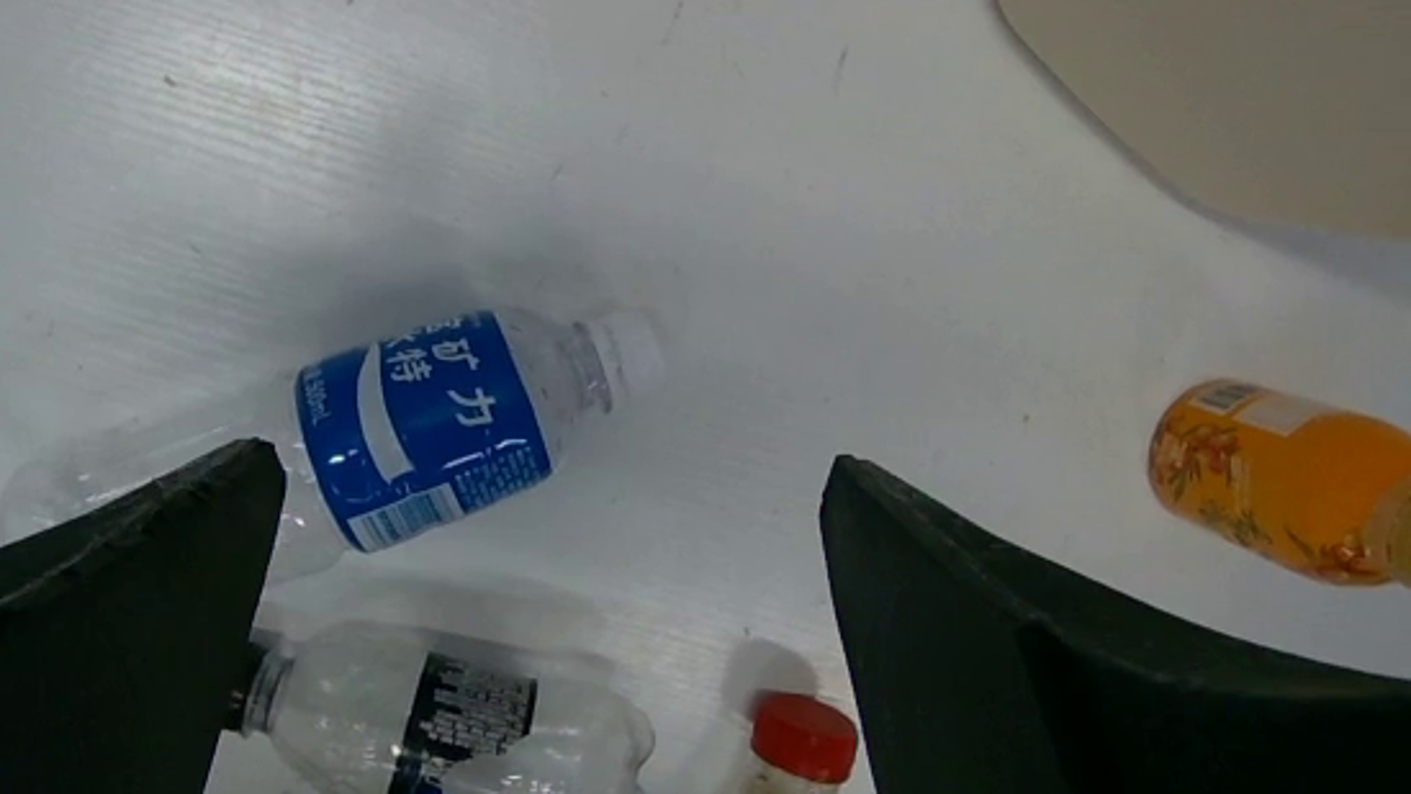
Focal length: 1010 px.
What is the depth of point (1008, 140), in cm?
37.7
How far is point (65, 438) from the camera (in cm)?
34.1
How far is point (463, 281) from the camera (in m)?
0.353
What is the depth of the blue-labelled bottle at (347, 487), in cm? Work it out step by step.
True size ~ 5.9 cm
Edge pixels: (308, 369), (369, 552)
Size in pixels = sqrt((369 - 308)**2 + (552 - 369)**2) = 193 px
Distance = focal length * true size / size in pixels = 1010 * 5.9 / 193 = 30.9 cm
